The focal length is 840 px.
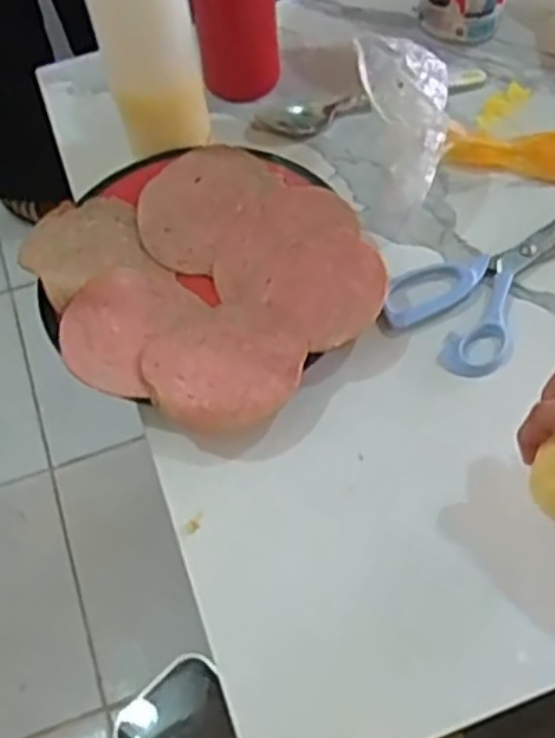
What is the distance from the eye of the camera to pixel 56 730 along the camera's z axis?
1.272m

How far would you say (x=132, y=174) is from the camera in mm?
607

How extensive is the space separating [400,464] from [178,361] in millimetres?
155

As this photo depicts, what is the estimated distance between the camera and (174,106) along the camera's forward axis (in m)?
0.599

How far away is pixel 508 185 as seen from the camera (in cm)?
61.9

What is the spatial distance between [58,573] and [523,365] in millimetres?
1034

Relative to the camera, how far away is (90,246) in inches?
23.25

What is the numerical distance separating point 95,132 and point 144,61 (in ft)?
0.432

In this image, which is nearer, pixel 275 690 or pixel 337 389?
pixel 275 690

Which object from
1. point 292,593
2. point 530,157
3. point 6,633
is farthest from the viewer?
point 6,633

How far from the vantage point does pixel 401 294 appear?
572mm

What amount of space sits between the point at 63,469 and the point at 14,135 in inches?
22.07

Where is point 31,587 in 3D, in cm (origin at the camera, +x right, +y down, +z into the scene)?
(-39.4, 34.9, 136.3)

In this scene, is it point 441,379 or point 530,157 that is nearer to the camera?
point 441,379

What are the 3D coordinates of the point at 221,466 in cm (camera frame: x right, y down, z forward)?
(-3.4, 6.0, 51.8)

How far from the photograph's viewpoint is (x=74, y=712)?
127.9 centimetres

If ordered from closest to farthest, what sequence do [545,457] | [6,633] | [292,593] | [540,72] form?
[545,457] → [292,593] → [540,72] → [6,633]

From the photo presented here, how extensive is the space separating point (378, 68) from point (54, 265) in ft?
0.830

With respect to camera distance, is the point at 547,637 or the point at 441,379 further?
the point at 441,379

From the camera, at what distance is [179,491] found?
514 mm

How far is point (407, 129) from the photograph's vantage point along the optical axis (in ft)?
1.821

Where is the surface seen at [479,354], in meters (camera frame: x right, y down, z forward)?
(0.131, -0.010, 0.542)
